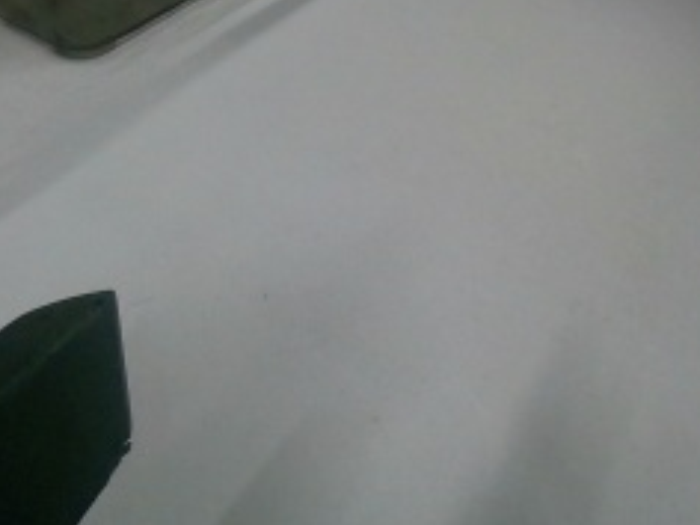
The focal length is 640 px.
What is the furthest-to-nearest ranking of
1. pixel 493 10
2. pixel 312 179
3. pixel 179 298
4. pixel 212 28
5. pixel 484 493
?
pixel 493 10
pixel 212 28
pixel 312 179
pixel 179 298
pixel 484 493

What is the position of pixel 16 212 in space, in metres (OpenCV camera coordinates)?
(-0.083, -0.013, 0.162)

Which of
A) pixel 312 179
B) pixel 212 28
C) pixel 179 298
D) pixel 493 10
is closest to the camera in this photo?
pixel 179 298

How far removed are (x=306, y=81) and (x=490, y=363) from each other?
0.367ft

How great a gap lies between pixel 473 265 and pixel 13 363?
0.388ft

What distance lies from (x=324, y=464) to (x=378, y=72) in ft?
0.446

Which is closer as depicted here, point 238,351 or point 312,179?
point 238,351

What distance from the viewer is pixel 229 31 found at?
0.725ft

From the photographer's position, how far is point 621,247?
175 mm

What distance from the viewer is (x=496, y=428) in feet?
0.451

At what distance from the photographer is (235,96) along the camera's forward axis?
19.9 cm

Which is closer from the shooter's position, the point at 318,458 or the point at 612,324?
the point at 318,458

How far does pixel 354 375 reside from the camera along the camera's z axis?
142 millimetres

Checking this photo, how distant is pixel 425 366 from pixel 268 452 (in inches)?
1.57

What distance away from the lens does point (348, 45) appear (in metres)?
0.223

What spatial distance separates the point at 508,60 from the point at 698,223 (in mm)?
88

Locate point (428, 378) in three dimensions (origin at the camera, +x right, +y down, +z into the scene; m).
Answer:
(0.018, 0.026, 0.144)

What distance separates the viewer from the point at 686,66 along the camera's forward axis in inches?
9.41

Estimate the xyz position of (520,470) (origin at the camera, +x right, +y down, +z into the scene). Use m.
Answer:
(0.036, 0.043, 0.132)

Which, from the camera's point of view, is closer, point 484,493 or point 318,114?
point 484,493

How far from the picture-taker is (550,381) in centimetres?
14.6

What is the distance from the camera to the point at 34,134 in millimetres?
181
